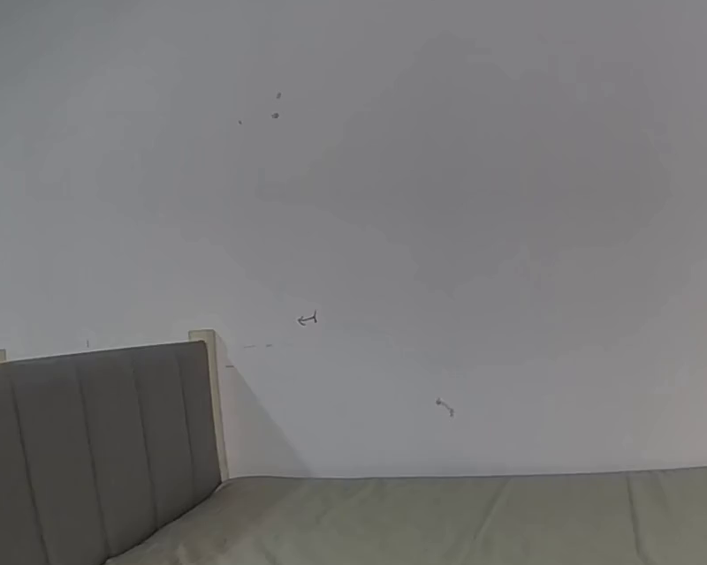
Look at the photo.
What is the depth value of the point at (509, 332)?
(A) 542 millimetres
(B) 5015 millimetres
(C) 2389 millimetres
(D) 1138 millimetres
(D) 1138 millimetres
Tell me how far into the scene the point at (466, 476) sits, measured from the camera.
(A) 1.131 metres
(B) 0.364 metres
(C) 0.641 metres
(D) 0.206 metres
(A) 1.131 metres
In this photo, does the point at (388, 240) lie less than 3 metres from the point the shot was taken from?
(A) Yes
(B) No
(A) Yes
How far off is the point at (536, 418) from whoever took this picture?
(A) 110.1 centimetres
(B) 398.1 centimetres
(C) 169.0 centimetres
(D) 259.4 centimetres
(A) 110.1 centimetres
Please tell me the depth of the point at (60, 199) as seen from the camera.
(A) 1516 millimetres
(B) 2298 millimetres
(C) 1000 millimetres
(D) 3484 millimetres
(A) 1516 millimetres
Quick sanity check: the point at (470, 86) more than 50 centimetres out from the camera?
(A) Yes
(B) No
(A) Yes
